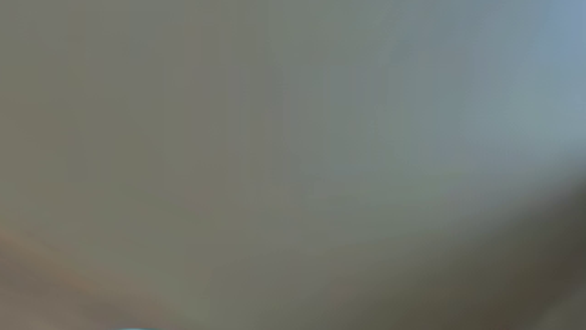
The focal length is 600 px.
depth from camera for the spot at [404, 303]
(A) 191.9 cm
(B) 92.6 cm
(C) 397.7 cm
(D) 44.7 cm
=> B
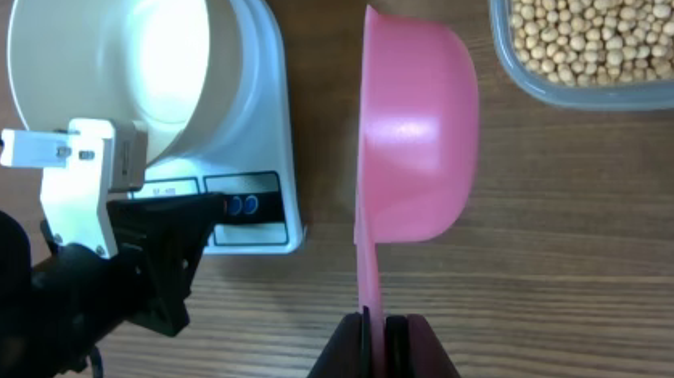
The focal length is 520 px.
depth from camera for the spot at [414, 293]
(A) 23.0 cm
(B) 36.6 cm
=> B
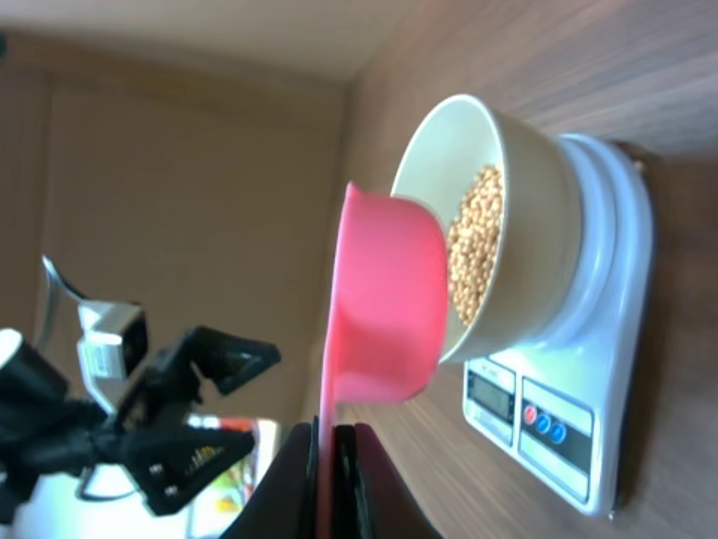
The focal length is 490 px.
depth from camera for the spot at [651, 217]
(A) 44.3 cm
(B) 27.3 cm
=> B
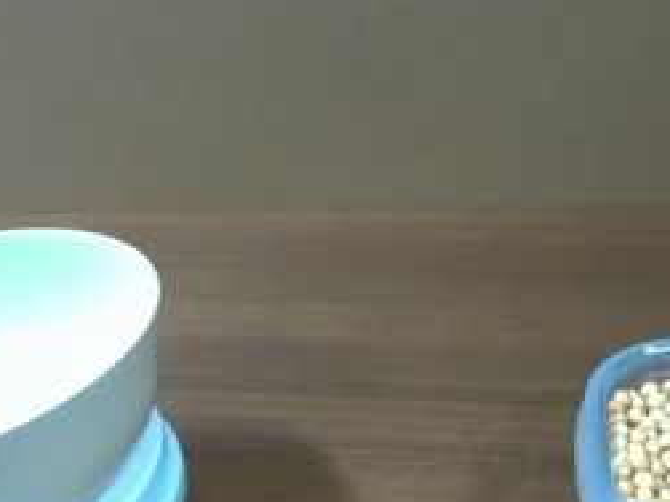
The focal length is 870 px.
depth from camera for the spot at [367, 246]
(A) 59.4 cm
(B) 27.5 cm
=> A
